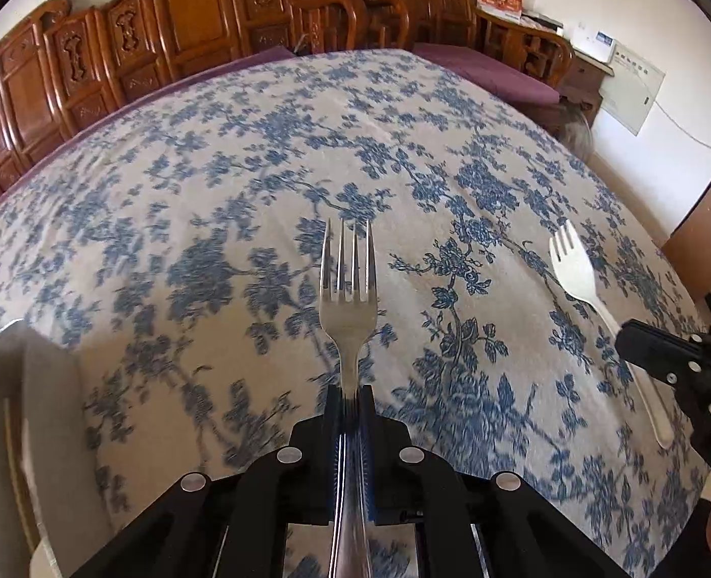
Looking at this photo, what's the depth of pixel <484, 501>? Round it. Measured from the camera, pixel <484, 501> is 6 cm away.
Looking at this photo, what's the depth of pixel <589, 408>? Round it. Measured from the camera, pixel <589, 408> is 14 cm away.
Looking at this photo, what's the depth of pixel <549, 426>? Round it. Measured from the camera, pixel <549, 426> is 13 cm away.
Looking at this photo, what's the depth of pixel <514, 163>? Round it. Measured from the camera, pixel <514, 163> is 26 cm away.
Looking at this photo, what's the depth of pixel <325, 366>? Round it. Measured from the camera, pixel <325, 366> is 15 cm away.
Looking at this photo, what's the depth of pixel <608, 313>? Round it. Measured from the camera, pixel <608, 313> is 12 cm away.
